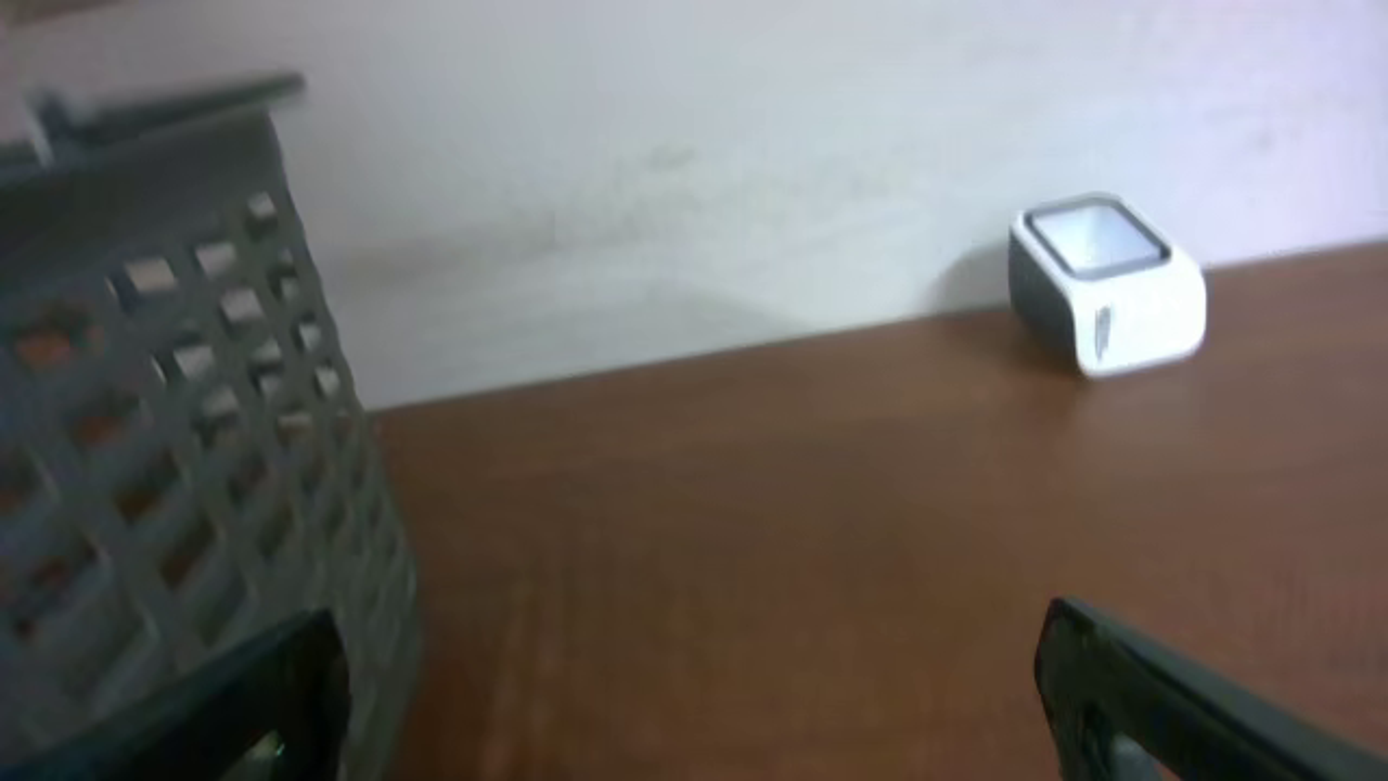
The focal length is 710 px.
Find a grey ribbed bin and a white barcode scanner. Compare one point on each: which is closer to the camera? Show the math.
Grey ribbed bin: pixel (200, 521), depth ≈ 20.9 cm
White barcode scanner: pixel (1107, 283), depth ≈ 46.1 cm
Comparison: 20.9 < 46.1
Closer: grey ribbed bin
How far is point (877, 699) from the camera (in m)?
0.305
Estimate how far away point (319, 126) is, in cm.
57.0
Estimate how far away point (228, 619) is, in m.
0.215
